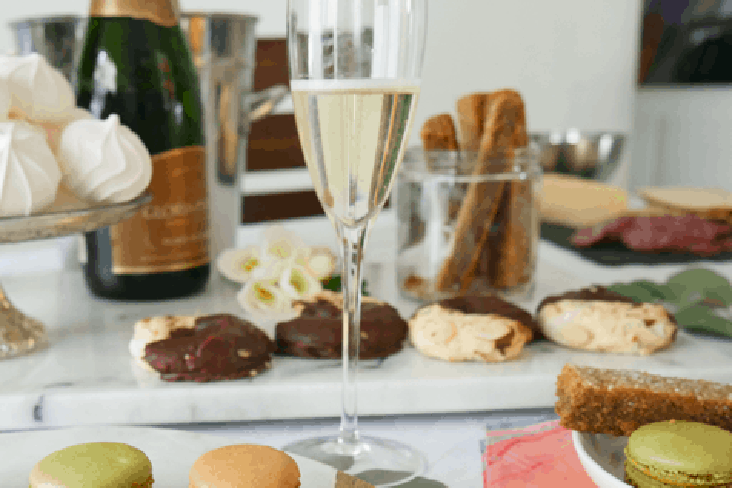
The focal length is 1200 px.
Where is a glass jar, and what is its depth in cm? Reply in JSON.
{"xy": [468, 223], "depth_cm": 71.7}
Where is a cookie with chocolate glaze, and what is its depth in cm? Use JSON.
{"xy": [202, 347], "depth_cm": 60.2}
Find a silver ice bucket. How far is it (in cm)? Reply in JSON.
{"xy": [217, 93], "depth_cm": 85.5}
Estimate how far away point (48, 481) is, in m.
0.430
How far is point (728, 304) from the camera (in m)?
0.702
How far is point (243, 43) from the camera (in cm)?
85.7
